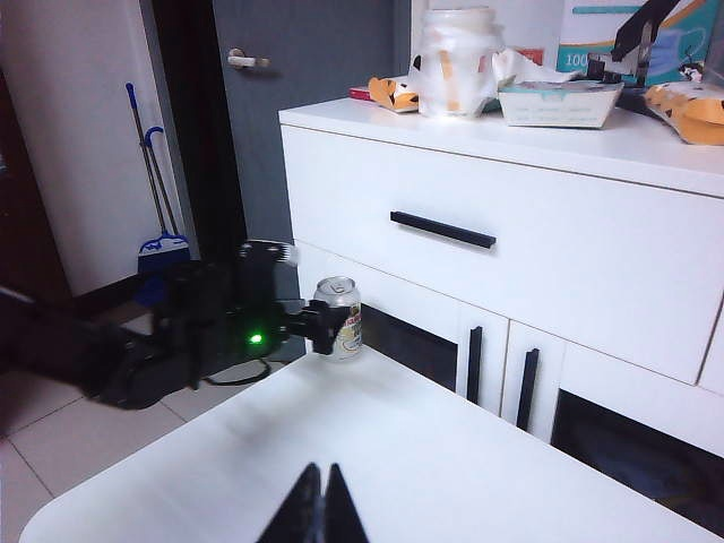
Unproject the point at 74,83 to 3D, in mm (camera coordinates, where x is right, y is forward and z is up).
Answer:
(-1108, 1944, 702)

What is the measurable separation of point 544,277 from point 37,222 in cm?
202.5

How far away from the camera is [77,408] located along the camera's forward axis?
1.780 meters

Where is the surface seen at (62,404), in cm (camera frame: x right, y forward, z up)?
(-106.5, 180.0, -46.9)

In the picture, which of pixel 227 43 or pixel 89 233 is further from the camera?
pixel 89 233

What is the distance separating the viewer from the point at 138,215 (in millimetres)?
2343

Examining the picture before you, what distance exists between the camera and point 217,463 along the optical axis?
581 millimetres

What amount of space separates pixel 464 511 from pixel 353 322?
0.924ft

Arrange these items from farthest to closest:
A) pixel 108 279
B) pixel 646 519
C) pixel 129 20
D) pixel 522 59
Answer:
pixel 108 279
pixel 129 20
pixel 522 59
pixel 646 519

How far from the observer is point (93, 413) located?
1.755m

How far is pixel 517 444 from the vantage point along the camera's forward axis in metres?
0.600

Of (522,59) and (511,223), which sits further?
(522,59)

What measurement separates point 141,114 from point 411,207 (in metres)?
1.896

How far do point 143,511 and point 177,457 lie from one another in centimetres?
7.2

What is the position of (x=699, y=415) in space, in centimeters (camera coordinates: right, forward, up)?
(33.2, 51.7, -14.6)

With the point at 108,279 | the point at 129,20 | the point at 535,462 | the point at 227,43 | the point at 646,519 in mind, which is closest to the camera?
the point at 646,519

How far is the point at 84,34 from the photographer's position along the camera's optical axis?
1.908 metres

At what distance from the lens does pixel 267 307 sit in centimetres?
56.8

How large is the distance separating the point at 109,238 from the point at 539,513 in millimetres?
2239

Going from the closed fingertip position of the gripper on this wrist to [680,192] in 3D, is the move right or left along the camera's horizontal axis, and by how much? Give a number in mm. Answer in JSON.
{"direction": "right", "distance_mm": 282}

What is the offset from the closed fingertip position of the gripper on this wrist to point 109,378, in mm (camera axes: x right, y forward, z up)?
(-210, 341, -55)

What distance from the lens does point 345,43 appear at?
140.2cm

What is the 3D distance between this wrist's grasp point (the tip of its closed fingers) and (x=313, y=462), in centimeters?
51.9

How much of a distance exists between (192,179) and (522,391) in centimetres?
142.9

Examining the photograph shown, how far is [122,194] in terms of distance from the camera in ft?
7.374

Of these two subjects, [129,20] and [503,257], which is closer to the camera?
[503,257]

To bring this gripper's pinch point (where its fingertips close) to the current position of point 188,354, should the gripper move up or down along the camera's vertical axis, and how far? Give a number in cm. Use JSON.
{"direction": "down", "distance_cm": 4.2}
